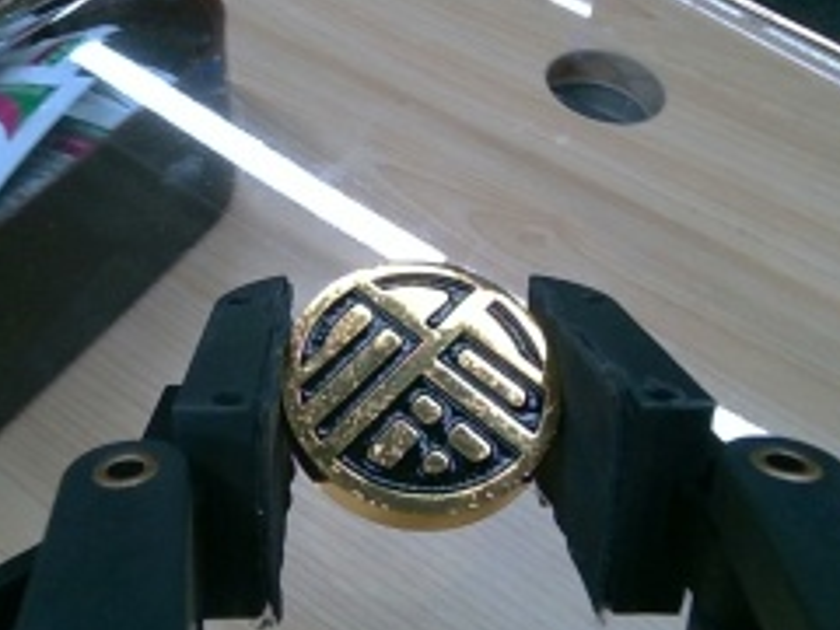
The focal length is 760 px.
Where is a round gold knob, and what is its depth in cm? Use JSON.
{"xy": [421, 400], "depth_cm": 9.0}
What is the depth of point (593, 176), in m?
0.28
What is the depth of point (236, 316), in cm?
9.2
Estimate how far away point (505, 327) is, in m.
0.10
